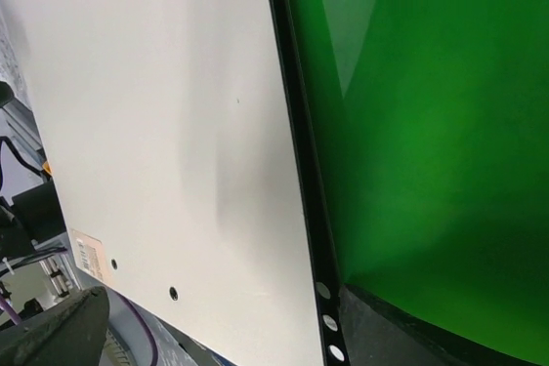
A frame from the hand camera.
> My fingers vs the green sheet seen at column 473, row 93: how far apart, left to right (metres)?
right by 0.058 metres
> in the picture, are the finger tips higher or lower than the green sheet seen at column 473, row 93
lower
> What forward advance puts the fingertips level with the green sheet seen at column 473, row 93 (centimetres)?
0.6 centimetres
